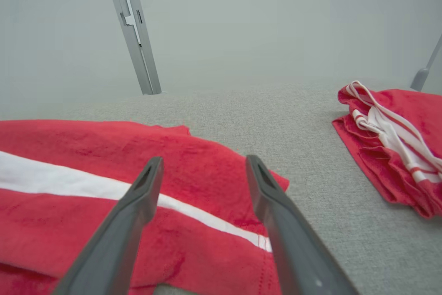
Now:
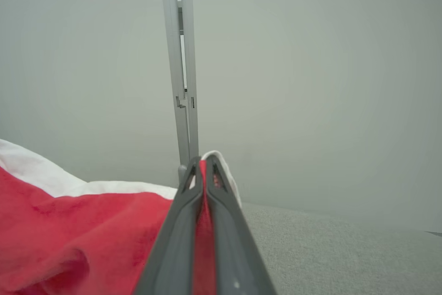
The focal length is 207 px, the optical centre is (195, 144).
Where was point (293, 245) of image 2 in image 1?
[251, 91]
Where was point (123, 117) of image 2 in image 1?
[69, 52]
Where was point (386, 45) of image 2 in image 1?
out of view
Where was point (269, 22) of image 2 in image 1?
out of view
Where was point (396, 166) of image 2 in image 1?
[335, 45]
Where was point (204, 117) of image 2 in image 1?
[154, 32]
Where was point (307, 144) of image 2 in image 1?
[257, 40]
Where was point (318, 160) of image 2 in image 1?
[269, 54]
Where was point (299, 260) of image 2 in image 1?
[256, 97]
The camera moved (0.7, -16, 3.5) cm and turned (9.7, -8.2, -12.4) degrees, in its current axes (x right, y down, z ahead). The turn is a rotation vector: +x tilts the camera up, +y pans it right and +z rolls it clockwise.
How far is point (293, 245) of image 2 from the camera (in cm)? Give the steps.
Match in image 1: (251, 91)
Lens distortion: small
Without the rotation = (251, 91) rotated by (-9.7, 8.2, 12.4) degrees = (289, 142)
Shift in y = 142 - 245 = -103 px
Pixels from centre = 142 - 144 = -2 px
Depth = (focal length * move down - pixels from centre * move ahead) / shift = (207 * (-16) - (-2) * 3.5) / (-103) = (-3312 - (-7)) / (-103) = -3305 / (-103) = 32.1 cm
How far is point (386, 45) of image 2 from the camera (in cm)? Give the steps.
Match in image 1: out of view, so can't triangulate
Estimated depth ~ 46.6 cm
